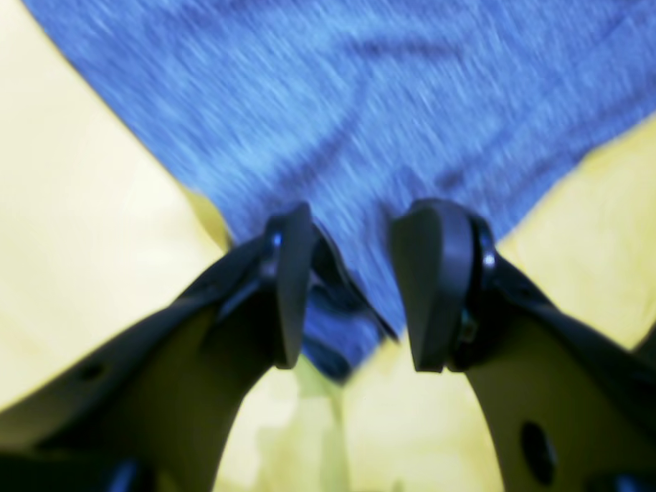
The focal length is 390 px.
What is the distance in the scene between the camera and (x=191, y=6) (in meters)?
0.166

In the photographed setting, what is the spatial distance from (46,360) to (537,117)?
0.255 metres

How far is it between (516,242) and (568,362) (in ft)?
0.539

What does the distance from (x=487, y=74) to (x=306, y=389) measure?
7.39 inches

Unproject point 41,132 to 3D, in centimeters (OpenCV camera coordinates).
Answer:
(-10.3, -4.1, 15.4)

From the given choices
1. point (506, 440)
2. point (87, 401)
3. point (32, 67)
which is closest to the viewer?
point (87, 401)

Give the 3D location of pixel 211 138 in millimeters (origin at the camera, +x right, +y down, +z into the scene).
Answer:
(-48, -45, 169)

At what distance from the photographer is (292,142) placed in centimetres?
17.6

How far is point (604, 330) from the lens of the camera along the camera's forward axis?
22.5 centimetres

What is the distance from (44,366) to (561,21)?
307mm

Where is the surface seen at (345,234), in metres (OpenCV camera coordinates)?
(0.008, -0.005, 0.162)

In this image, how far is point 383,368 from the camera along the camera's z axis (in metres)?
0.189

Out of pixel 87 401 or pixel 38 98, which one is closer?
pixel 87 401

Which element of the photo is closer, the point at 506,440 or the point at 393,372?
the point at 506,440

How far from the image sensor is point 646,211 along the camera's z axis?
0.770 ft

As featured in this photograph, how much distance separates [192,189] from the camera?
0.549 feet

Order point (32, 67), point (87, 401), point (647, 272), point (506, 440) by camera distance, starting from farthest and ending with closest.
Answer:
point (647, 272) > point (32, 67) > point (506, 440) > point (87, 401)

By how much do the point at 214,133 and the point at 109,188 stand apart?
45 mm

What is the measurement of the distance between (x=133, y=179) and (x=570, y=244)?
0.751 feet

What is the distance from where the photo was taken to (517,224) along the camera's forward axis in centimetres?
20.5

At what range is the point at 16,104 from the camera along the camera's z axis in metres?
0.152

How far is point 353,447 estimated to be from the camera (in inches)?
7.32
